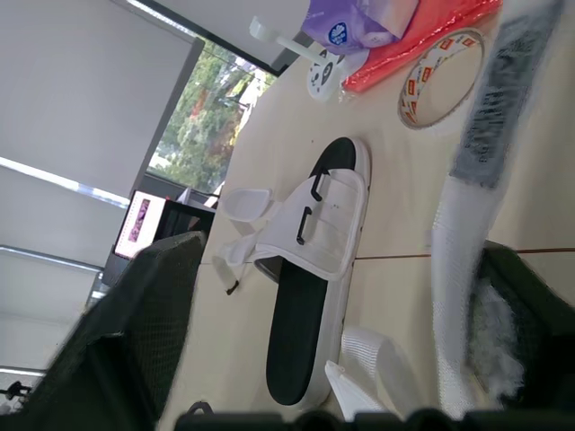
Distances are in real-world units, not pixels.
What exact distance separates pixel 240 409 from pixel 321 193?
0.267 meters

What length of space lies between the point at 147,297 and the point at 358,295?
22.5 centimetres

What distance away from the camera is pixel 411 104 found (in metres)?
0.282

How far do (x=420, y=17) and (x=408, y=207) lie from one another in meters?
0.158

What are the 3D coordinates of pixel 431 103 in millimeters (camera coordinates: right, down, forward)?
(106, -85, 260)

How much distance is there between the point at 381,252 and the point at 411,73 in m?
0.150

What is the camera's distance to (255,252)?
328 millimetres

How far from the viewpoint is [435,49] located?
0.267 meters

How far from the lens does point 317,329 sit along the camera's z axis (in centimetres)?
27.7

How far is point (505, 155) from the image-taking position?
0.236 feet

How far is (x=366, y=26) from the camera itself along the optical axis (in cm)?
29.2

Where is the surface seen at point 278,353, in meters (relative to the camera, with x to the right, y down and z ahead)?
(-0.009, 0.121, 0.313)

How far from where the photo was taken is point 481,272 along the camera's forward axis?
0.073 metres

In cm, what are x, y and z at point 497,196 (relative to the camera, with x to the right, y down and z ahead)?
(4.2, -0.5, 7.1)

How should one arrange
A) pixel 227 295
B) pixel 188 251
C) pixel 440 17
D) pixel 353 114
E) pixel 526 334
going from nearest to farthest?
1. pixel 526 334
2. pixel 188 251
3. pixel 440 17
4. pixel 353 114
5. pixel 227 295

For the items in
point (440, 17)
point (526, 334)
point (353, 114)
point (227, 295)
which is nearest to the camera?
point (526, 334)

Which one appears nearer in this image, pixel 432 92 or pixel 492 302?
pixel 492 302

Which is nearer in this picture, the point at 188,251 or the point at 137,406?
the point at 137,406

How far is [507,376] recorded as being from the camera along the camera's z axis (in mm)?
67

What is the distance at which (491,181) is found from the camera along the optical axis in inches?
2.78

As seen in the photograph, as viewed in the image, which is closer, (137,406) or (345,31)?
(137,406)

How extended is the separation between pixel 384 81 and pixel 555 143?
18.9 centimetres

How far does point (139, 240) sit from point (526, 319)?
1.662m
